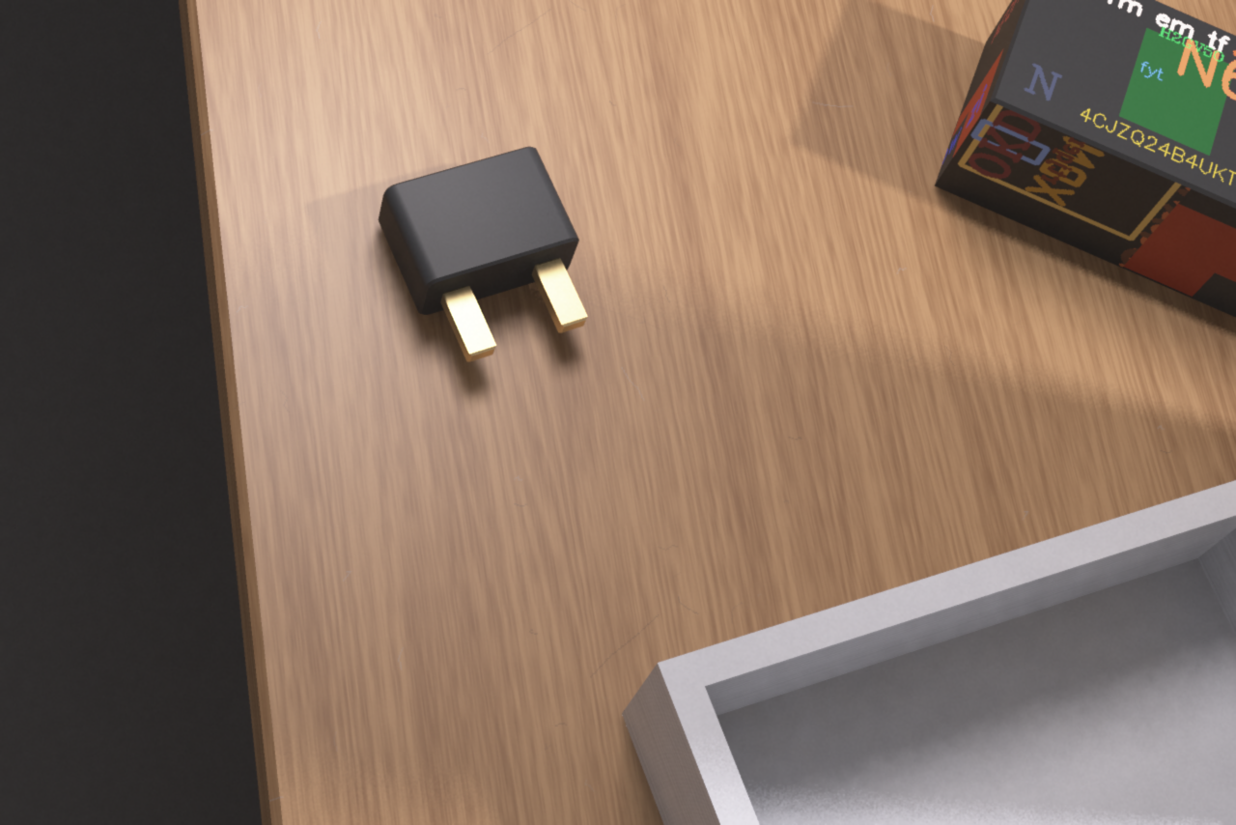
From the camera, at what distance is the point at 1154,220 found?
500 mm

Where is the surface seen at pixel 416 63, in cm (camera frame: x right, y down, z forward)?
(-4.7, -8.2, 50.5)

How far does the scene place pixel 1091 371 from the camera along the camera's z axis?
0.51 m

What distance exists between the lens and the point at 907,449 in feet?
1.60

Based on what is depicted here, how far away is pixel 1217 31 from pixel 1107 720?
0.16 m

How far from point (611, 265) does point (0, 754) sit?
69.9 centimetres

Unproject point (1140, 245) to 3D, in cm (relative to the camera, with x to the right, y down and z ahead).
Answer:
(12.4, -3.9, 51.0)

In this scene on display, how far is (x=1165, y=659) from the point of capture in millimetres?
476

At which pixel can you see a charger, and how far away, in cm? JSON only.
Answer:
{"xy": [483, 241], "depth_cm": 46.9}

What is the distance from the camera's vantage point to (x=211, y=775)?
1.10 meters

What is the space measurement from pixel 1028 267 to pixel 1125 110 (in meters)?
0.05

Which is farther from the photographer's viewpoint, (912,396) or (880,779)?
(912,396)

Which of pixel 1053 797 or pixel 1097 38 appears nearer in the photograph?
pixel 1053 797

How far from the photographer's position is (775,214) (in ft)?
1.66

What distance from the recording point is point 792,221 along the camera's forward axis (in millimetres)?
507

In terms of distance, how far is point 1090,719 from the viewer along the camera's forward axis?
46.7 centimetres

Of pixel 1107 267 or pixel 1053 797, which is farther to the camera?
pixel 1107 267

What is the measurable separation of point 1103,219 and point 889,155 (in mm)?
53
